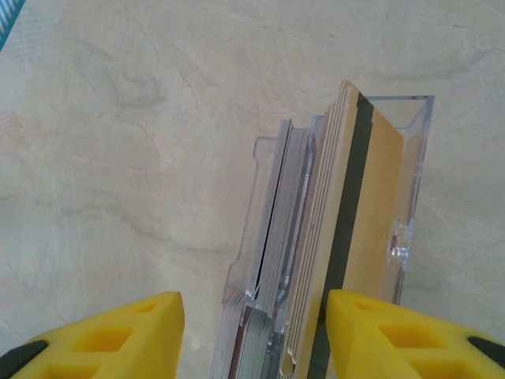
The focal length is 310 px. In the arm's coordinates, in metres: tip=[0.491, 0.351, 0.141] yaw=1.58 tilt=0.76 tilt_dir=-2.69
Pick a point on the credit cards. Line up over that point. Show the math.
Credit cards: pixel (276, 238)
Where the gripper would land: (293, 292)
Gap right in the image ≈ -0.008 m
Gap up in the image ≈ 0.024 m
Image right, in the arm's axes = (cos(yaw), sin(yaw)) = (cos(1.58), sin(1.58)) = (-0.009, 1.000)
Image up, in the arm's axes = (-sin(yaw), cos(yaw)) = (-1.000, -0.009)
Move = gap right × image right + gap up × image up = -0.008 × (-0.009, 1.000) + 0.024 × (-1.000, -0.009) = (-0.024, -0.008) m
Goal = tip + move = (0.491, 0.351) + (-0.024, -0.008) = (0.467, 0.343) m
Length of the move = √((-0.024)² + (-0.008)²) = 0.025 m
Lined up before moving (within 0.02 m)? 0.025 ≥ 0.02, so no
